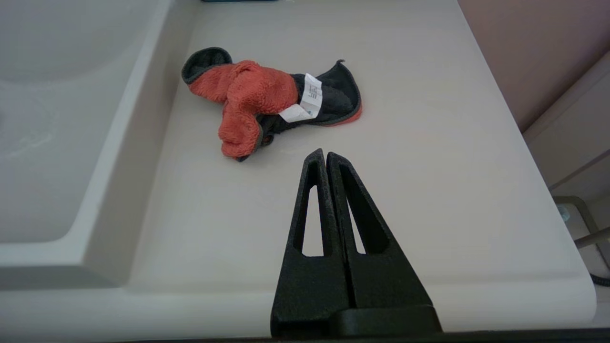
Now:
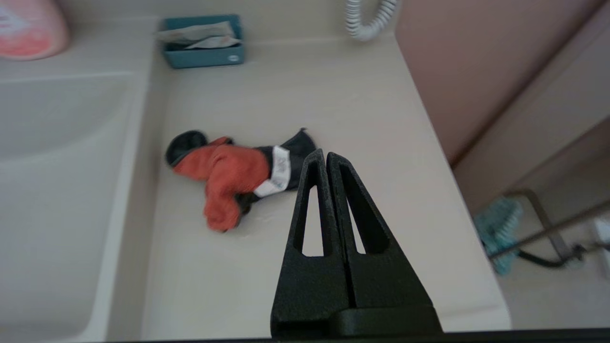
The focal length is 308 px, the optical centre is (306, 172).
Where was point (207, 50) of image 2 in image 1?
out of view
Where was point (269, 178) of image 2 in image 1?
[298, 103]
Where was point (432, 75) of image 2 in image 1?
[486, 35]
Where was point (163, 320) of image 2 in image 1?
[161, 249]
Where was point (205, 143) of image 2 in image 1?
[227, 62]
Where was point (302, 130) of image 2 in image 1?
[339, 62]
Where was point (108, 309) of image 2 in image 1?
[97, 216]
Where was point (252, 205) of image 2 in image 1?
[275, 136]
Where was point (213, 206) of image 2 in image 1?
[230, 125]
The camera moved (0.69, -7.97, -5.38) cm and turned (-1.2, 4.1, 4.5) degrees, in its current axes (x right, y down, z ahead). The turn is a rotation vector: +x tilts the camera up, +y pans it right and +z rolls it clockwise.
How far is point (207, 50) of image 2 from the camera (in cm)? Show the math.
In image 1: out of view, so can't triangulate
Depth by eye ≈ 42.6 cm
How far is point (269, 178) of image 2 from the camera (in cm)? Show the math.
In image 1: (298, 103)
Lens distortion: small
Corrected for the turn = (298, 103) rotated by (1.2, -4.1, -4.5) degrees = (270, 98)
Parallax in y = 98 - 178 = -80 px
Pixels from centre = 98 - 172 = -74 px
Depth = (focal length * move down - pixels from centre * move ahead) / parallax = (308 * (-7.97) - (-74) * (-5.38)) / (-80) = (-2454.76 - 398.12) / (-80) = -2852.88 / (-80) = 35.7 cm
